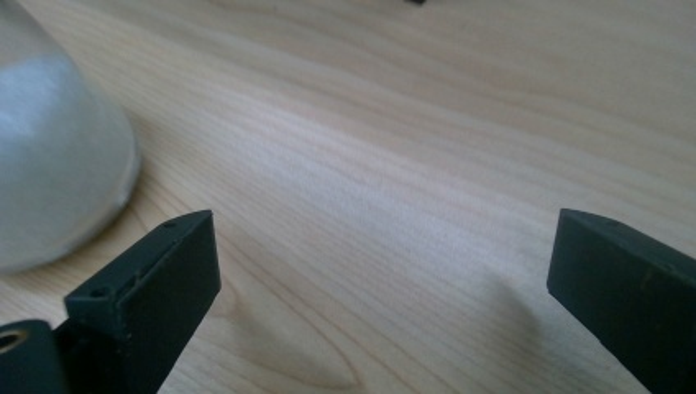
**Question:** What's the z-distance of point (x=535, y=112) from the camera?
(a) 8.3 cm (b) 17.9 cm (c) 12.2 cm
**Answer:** b

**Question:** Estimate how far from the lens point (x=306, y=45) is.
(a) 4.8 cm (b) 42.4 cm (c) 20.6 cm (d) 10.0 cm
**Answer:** c

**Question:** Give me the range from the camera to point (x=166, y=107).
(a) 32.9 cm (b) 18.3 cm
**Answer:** b

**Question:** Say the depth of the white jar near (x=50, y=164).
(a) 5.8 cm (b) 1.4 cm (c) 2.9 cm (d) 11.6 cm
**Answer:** d

